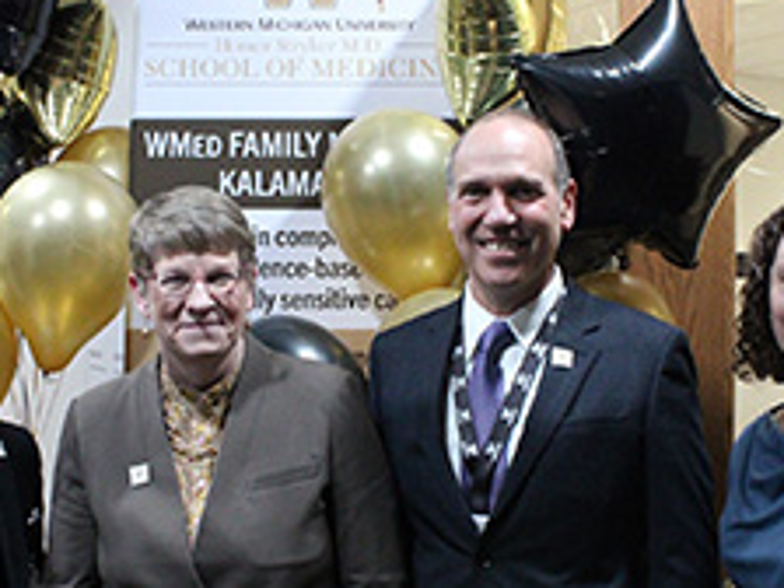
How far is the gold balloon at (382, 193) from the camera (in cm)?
207.2
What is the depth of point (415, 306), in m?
2.00
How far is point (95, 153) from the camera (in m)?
2.44
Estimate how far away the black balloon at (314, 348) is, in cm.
192.5
